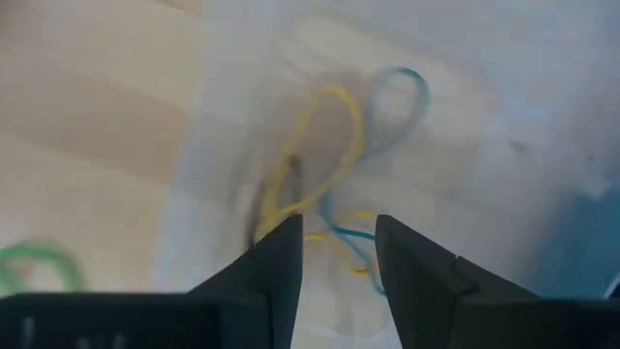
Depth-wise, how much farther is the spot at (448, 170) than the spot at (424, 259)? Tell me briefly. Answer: Looks like 9.4 cm.
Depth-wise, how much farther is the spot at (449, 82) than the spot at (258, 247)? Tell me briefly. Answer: Looks like 7.8 cm.
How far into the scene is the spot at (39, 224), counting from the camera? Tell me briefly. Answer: It's about 19.6 cm away.
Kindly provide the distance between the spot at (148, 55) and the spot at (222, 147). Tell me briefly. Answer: Just about 5.9 cm.
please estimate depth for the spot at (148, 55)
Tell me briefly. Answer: About 16.1 cm.
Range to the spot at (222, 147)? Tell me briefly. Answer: That's 17.1 cm.
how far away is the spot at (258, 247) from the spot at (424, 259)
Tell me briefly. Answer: About 3.8 cm.
